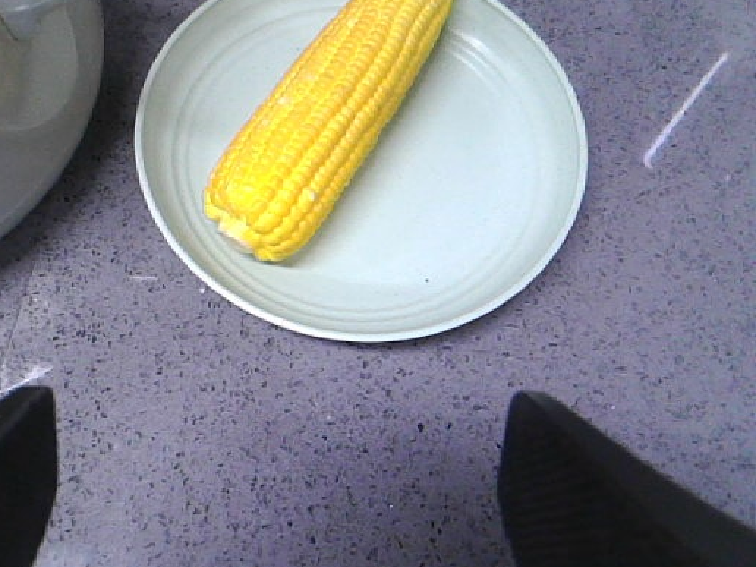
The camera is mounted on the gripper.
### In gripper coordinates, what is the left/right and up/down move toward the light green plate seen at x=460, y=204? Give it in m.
right: 0.079 m and down: 0.022 m

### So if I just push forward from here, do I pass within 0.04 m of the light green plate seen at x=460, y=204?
no

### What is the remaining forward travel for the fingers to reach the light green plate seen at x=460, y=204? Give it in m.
0.211 m

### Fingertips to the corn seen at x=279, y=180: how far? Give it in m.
0.177 m

